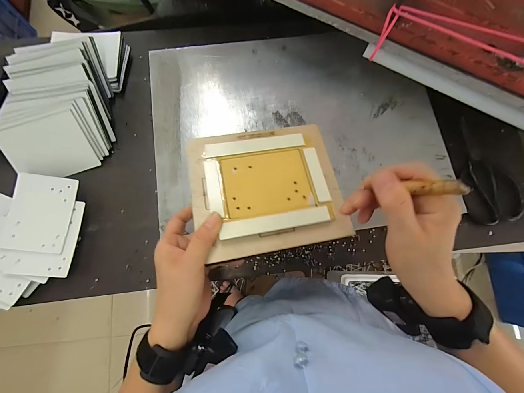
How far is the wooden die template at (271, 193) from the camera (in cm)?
30.2
